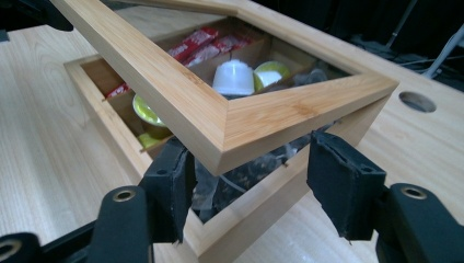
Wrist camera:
how wide the white cup at (232, 82) is (inches)? Answer in a sentence.
It measures about 1.5 inches.
